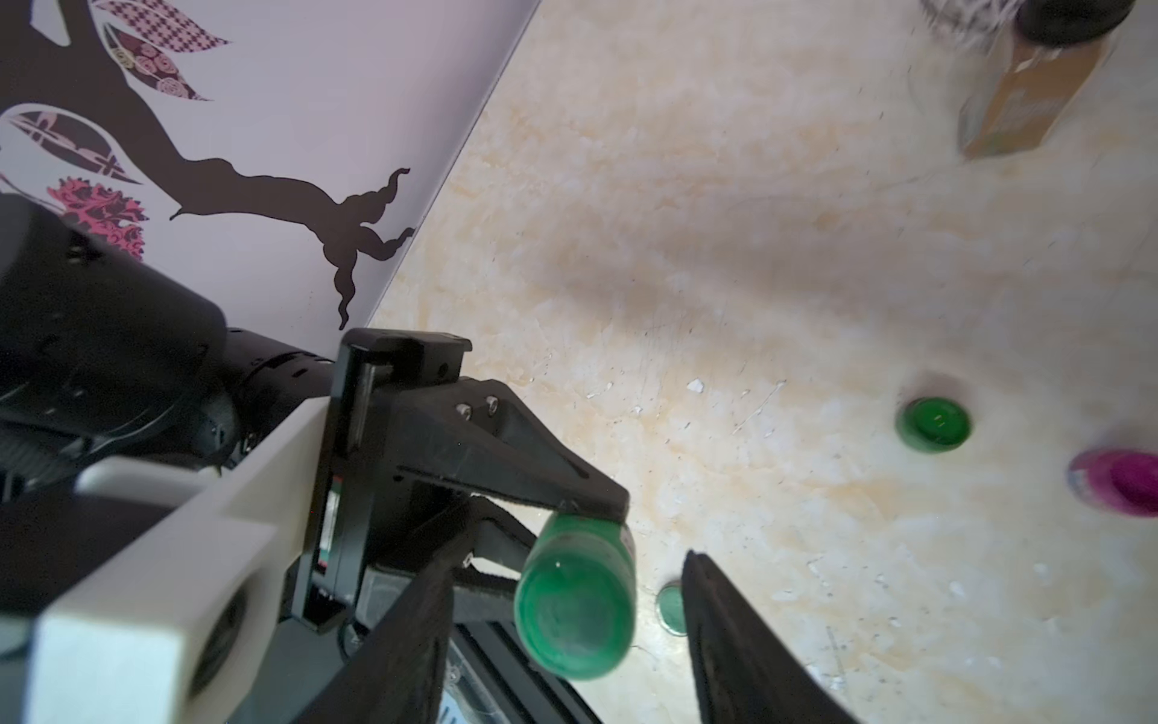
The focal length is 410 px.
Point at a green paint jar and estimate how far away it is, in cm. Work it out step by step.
Pixel: (576, 584)
Edge pixels: (516, 589), (635, 606)
Size in pixels = √((635 - 516)² + (606 - 589)²) = 120 px
Real size ≈ 3.1 cm
Depth = focal length · real size / size in pixels = 410 · 3.1 / 120 = 10.6 cm
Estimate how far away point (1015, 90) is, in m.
0.25
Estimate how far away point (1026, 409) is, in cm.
26.0
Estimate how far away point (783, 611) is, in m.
0.29
